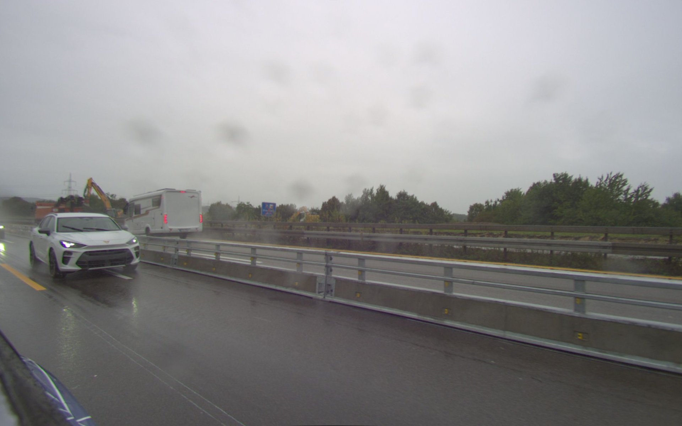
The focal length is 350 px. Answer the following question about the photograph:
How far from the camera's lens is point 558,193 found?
48811mm

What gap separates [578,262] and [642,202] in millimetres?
43075

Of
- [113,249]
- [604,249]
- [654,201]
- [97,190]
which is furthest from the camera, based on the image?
[97,190]

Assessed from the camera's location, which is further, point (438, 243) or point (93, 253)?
point (438, 243)

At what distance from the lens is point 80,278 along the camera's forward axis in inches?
371

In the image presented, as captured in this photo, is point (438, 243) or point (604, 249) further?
point (438, 243)

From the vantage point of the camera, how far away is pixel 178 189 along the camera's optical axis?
1853 centimetres

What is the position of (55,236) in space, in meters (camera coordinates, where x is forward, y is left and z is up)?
(9.45, 7.48, -0.65)

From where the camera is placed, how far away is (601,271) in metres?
8.96

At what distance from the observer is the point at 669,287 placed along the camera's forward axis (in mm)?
6821

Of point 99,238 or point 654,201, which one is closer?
point 99,238

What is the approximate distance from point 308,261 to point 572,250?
25.4 ft

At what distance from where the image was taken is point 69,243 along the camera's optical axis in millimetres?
9483

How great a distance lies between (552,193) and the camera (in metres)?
50.8

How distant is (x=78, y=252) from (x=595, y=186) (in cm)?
5305

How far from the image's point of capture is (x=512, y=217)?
65.5 m

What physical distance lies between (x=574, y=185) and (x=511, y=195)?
24.2 m

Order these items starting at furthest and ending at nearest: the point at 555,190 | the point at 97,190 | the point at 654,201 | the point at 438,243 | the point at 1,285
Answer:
the point at 97,190
the point at 555,190
the point at 654,201
the point at 438,243
the point at 1,285

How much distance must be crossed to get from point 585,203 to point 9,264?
53071 mm

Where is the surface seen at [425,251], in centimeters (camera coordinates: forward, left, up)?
(1362, -347, -147)

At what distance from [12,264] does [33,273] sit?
3.13 metres

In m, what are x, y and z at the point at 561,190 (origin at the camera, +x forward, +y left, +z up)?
(49.97, -31.83, 2.90)

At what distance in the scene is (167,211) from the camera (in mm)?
19285
